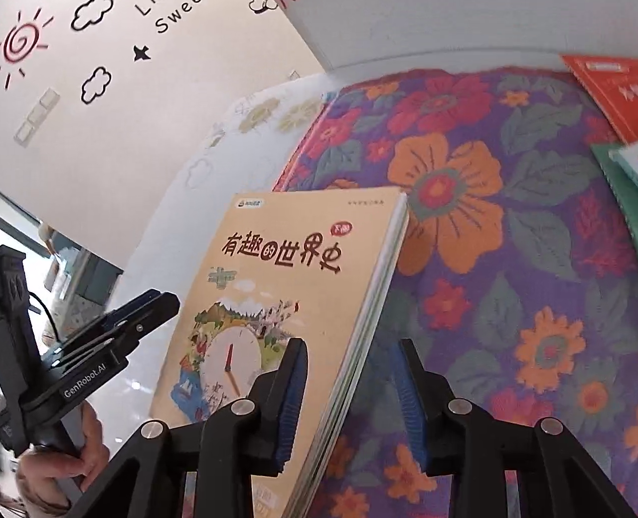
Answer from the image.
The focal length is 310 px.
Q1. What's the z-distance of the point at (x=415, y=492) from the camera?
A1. About 12.1 cm

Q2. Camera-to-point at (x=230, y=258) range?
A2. About 24.5 cm

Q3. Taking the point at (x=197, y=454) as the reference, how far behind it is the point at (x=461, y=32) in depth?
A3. About 20.8 cm

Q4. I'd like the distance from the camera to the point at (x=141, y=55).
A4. About 103.7 cm

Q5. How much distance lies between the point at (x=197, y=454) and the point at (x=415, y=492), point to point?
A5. About 12.2 cm

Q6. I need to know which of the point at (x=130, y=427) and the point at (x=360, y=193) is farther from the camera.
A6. The point at (x=130, y=427)

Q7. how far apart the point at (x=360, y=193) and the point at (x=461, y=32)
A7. About 28.3 cm

